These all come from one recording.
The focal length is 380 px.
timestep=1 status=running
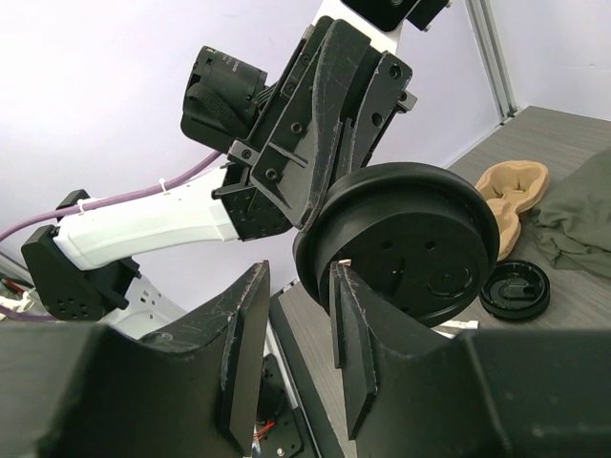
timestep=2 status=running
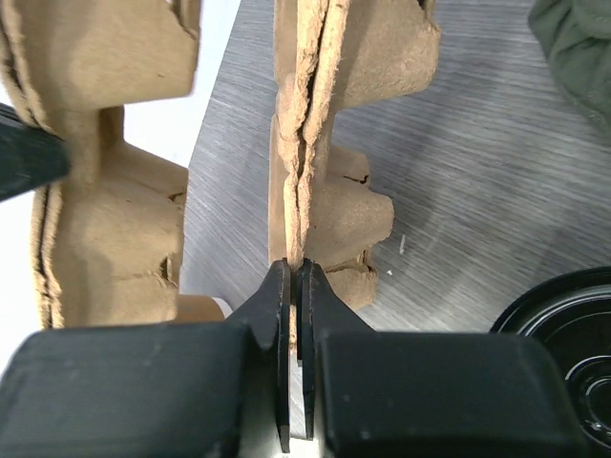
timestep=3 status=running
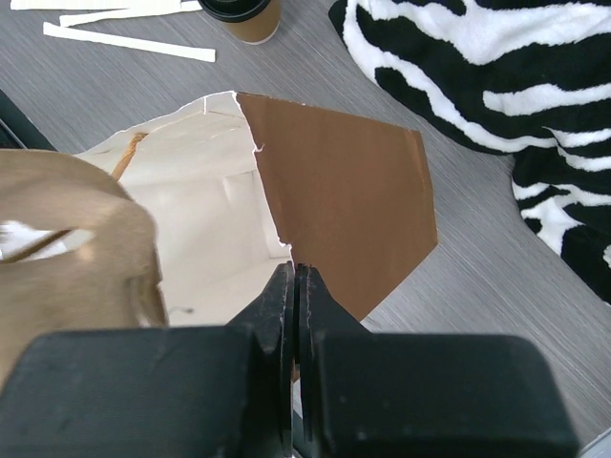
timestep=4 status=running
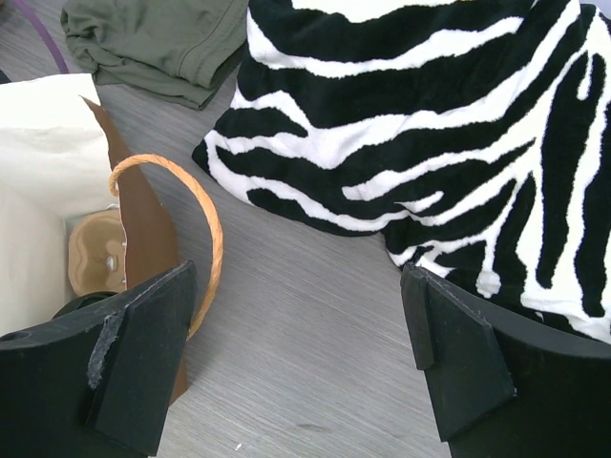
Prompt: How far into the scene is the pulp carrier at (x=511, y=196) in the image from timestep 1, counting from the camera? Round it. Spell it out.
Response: Sixty-four centimetres.

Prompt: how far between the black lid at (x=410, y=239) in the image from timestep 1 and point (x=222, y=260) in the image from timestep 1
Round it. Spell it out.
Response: Seventy-four centimetres.

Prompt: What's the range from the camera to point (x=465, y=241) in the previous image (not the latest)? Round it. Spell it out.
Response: Forty-five centimetres.

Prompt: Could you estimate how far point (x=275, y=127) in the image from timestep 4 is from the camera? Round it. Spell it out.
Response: Forty-three centimetres.

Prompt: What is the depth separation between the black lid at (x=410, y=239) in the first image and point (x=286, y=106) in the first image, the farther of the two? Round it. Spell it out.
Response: Seven centimetres.

